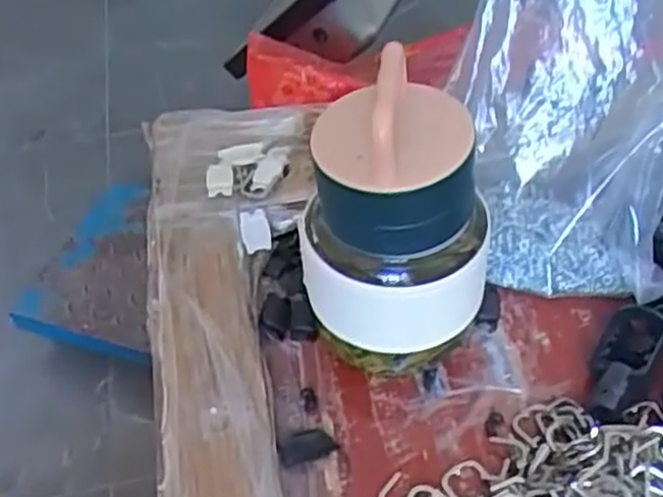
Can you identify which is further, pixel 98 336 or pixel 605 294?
pixel 98 336

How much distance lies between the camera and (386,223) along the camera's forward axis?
0.283m

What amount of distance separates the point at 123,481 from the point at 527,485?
924 millimetres

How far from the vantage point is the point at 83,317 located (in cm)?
122.0

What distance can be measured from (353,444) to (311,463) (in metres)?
0.020

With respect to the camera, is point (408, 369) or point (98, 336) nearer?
point (408, 369)

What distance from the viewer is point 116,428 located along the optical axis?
1203mm

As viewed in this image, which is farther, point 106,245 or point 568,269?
point 106,245

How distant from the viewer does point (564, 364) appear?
348mm

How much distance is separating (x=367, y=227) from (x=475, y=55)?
0.115m

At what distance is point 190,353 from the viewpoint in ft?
1.138

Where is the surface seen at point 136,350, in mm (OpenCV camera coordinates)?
(-291, 153, 1180)

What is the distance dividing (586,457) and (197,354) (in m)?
0.166

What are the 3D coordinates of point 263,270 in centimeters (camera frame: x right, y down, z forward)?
(-3.3, 1.1, 38.5)

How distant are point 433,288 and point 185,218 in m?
0.155

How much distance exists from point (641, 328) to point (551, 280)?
47 mm

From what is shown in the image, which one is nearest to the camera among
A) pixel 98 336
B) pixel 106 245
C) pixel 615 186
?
pixel 615 186

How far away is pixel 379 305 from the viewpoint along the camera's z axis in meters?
0.303

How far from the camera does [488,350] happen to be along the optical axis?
0.357 m

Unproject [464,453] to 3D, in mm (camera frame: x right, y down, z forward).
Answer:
(55, 84, 320)

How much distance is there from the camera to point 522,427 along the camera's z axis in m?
0.327

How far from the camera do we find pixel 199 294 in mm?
364

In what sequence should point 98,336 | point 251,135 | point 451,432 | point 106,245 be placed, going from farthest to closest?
point 106,245 → point 98,336 → point 251,135 → point 451,432
